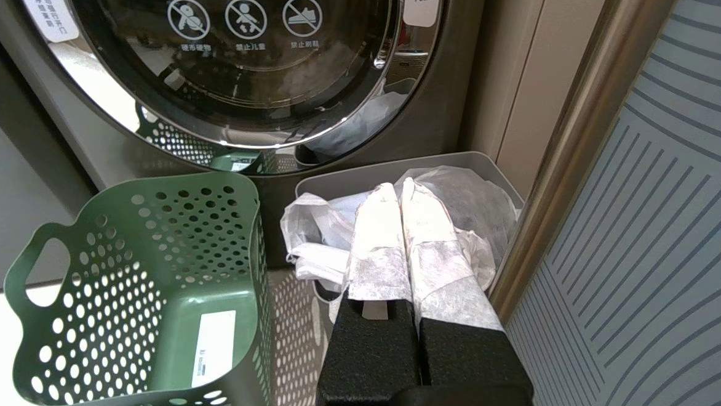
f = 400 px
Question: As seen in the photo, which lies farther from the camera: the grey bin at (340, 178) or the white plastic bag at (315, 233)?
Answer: the grey bin

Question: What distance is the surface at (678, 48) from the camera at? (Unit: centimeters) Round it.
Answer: approximately 23 cm

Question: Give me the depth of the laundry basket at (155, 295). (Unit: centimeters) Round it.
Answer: approximately 79 cm

